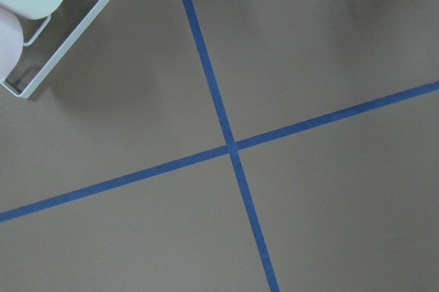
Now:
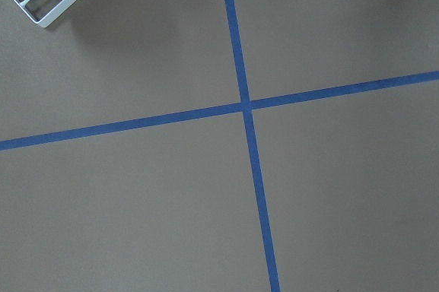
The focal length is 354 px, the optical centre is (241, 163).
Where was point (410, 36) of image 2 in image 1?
[382, 58]
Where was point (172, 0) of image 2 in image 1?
[146, 55]
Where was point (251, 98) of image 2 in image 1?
[235, 139]
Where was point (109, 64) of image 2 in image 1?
[94, 125]
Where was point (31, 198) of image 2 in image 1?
[38, 263]
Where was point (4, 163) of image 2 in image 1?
[7, 233]
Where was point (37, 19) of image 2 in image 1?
[19, 91]
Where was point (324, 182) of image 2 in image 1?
[317, 210]
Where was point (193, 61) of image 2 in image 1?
[175, 112]
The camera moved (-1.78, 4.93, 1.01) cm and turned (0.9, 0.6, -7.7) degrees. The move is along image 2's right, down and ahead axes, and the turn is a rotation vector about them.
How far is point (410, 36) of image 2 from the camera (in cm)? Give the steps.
Match in image 1: (382, 58)
Lens distortion: small
Without the rotation = (382, 58) rotated by (-0.9, -0.6, 7.7) degrees = (389, 84)
Parallax in y = 84 - 36 = 48 px
Pixels from centre = 84 - 163 = -79 px
Depth = (focal length * move down - pixels from centre * move ahead) / parallax = (354 * 4.93 - (-79) * 1.01) / 48 = (1745.22 - (-79.79)) / 48 = 1825.01 / 48 = 38.0 cm
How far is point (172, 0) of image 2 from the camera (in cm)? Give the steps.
Match in image 1: (146, 55)
Lens distortion: small
Without the rotation = (146, 55) rotated by (-0.9, -0.6, 7.7) degrees = (157, 49)
Parallax in y = 49 - 0 = 49 px
Pixels from centre = 49 - 163 = -114 px
Depth = (focal length * move down - pixels from centre * move ahead) / parallax = (354 * 4.93 - (-114) * 1.01) / 49 = (1745.22 - (-115.14)) / 49 = 1860.36 / 49 = 38.0 cm
